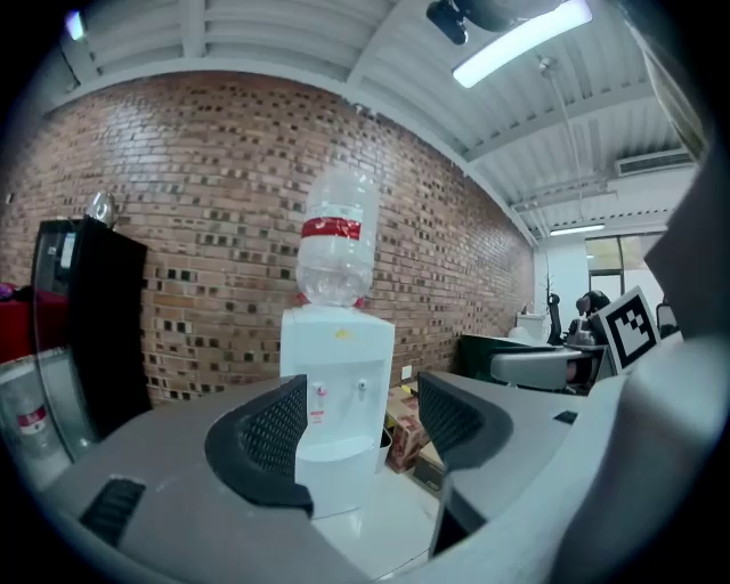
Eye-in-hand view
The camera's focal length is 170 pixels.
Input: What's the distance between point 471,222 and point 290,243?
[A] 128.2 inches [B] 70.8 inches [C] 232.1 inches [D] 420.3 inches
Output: B
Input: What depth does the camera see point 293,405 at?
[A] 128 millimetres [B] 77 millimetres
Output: B
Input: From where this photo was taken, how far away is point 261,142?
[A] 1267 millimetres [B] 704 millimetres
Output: B
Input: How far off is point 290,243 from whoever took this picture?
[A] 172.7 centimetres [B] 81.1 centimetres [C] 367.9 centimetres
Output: B
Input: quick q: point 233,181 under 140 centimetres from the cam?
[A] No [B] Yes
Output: B
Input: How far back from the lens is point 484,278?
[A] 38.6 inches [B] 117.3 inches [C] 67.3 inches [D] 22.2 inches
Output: C
